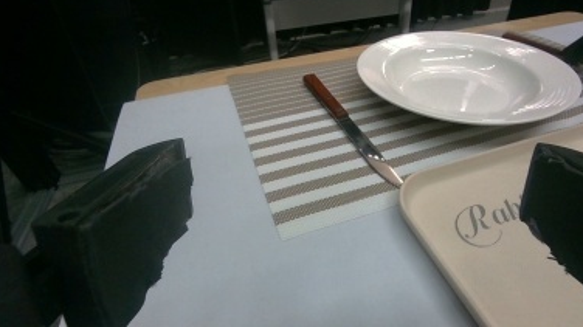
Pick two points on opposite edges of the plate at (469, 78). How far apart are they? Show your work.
Physical size ~ 20.6 cm
Edges: (358, 69), (581, 86)
Size in the image = sqrt((581 - 358)**2 + (86 - 69)**2) = 224 px
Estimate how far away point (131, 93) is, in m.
1.31
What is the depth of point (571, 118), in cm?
32.4
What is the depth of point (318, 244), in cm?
22.2
